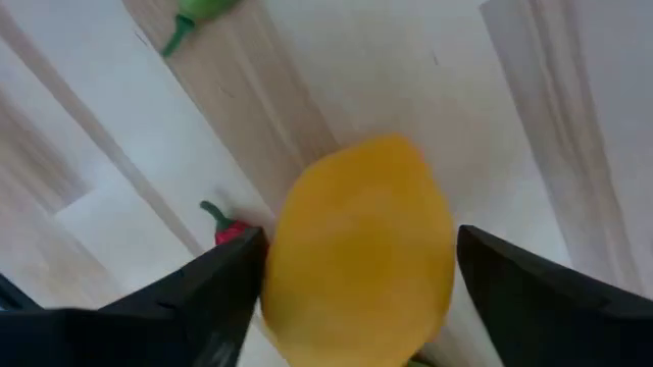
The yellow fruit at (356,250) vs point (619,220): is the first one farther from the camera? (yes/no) No.
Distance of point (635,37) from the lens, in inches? 3.4 in.
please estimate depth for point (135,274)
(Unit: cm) 14.8 cm.
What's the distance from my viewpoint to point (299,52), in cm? 9.7 cm.
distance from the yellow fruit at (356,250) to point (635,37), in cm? 9.1 cm.
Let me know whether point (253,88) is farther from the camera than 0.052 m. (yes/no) Yes.
